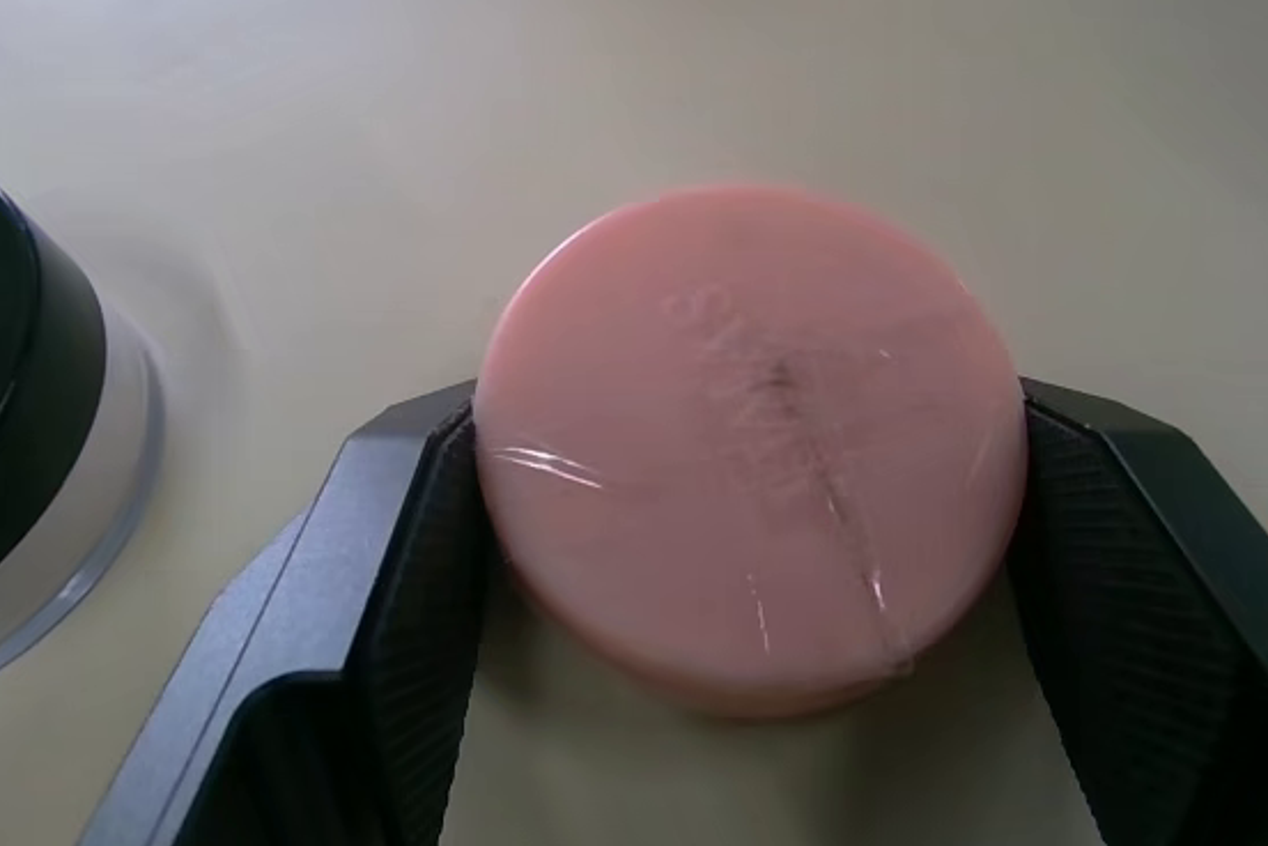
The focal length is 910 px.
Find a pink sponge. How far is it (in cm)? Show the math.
Pixel: (754, 433)
Endpoints: (522, 290), (977, 593)
Span in the image = √((977 - 522)² + (593 - 290)²) = 547 px
Actual span ≈ 5.2 cm
Depth = focal length × actual span / span in the image = 910 × 5.2 / 547 = 8.7 cm
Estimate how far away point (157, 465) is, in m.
0.102
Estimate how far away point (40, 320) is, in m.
0.083
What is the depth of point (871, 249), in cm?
9.6
